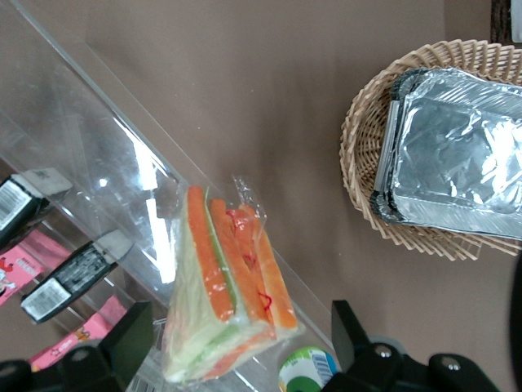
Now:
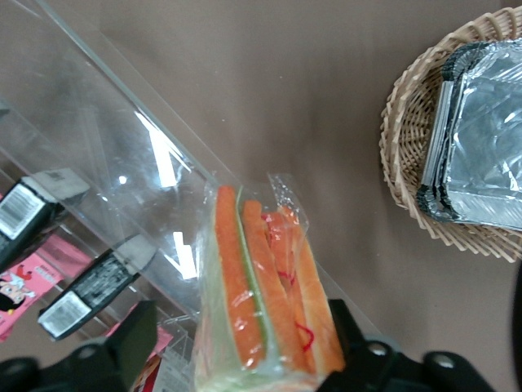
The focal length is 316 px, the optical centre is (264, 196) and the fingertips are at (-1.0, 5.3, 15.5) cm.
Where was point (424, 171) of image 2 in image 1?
[376, 178]
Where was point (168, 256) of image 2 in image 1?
[143, 249]
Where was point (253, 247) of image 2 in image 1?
[221, 236]
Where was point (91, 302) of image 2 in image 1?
[71, 288]
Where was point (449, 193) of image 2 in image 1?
[396, 198]
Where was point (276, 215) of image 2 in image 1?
[239, 210]
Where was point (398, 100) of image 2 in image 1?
[353, 115]
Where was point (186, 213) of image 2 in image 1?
[160, 208]
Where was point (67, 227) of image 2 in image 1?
[48, 223]
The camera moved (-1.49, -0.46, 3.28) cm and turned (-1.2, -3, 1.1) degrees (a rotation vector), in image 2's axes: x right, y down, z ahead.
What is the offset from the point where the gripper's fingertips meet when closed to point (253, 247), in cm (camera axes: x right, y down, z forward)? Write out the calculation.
Match in image 1: (221, 236)
Lens distortion: small
With the camera's turn undone = (221, 236) rotated by (1.2, 3, -1.1) degrees = (239, 230)
Disparity in y = 230 - 247 = -17 px
Pixels from centre = 230 - 196 = 34 px
Depth = (focal length * move down - pixels from centre * move ahead) / disparity = (316 * (-0.46) - 34 * 3.28) / (-17) = (-145.36 - 111.52) / (-17) = -256.88 / (-17) = 15.1 cm
Right of the camera = (x - centre x) * depth / focal length = (253 - 264) * 15.1 / 316 = -0.5 cm
Down from the camera = (y - centre y) * depth / focal length = (247 - 196) * 15.1 / 316 = 2.4 cm
From the fingertips = (right, down, depth) - fingertips = (-0.5, 2.4, 15.1) - (-1.0, 5.3, 15.5) = (0.5, -2.9, -0.4) cm
Would closing now pinch that exact spot? no
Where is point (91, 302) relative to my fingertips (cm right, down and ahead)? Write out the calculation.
Match in image 1: (71, 288)
Lens distortion: small
With the camera's turn undone = (71, 288) rotated by (1.2, 3, -1.1) degrees = (96, 282)
Disparity in y = 282 - 302 = -20 px
Pixels from centre = 282 - 196 = 86 px
Depth = (focal length * move down - pixels from centre * move ahead) / disparity = (316 * (-0.46) - 86 * 3.28) / (-20) = (-145.36 - 282.08) / (-20) = -427.44 / (-20) = 21.4 cm
Right of the camera ≈ -11.9 cm
Down from the camera ≈ 7.3 cm
From the fingertips = (right, down, depth) - fingertips = (-11.9, 7.3, 21.4) - (-1.0, 5.3, 15.5) = (-10.9, 2.0, 5.9) cm
Would closing now pinch that exact spot? no
